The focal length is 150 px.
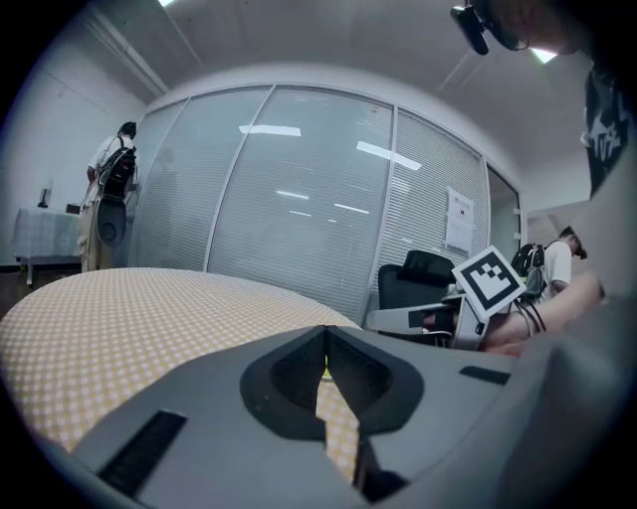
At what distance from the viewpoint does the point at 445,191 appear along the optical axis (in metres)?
0.939

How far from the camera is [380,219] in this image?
91.7 centimetres

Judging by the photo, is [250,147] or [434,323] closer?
[434,323]

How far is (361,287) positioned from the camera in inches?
35.71

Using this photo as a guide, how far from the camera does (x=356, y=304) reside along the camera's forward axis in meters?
0.904

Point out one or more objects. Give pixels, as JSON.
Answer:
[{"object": "glass partition", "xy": [300, 200]}, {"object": "small covered table", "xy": [45, 224]}, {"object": "backpack", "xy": [112, 180]}]

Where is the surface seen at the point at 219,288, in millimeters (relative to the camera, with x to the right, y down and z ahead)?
(-403, 142, 532)

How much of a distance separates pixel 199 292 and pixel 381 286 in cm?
83.2

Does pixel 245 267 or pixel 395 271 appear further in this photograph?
pixel 245 267

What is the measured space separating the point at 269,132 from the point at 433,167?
4.267 ft

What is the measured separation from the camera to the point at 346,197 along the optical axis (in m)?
0.910

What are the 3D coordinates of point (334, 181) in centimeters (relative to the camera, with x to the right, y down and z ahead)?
(9.8, -46.7, 90.8)

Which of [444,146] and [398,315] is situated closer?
[398,315]

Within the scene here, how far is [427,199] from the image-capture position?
0.932 metres

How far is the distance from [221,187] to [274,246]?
575 millimetres

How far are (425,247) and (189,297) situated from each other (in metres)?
1.291

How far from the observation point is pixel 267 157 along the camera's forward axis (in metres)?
0.894

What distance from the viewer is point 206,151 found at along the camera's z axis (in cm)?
87.8
